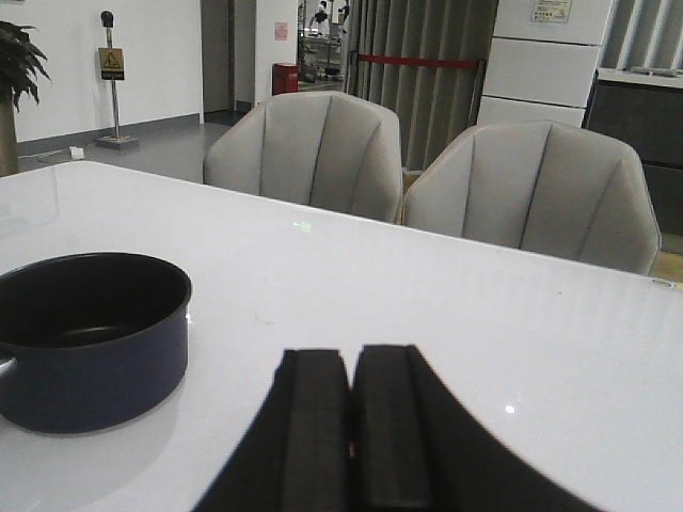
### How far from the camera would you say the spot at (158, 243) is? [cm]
77.9

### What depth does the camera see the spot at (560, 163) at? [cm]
110.7

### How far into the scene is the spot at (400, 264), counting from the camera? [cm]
78.1

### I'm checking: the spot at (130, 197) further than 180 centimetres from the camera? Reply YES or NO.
NO.

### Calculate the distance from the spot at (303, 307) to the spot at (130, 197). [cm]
48.3

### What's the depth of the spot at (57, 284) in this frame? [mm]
504

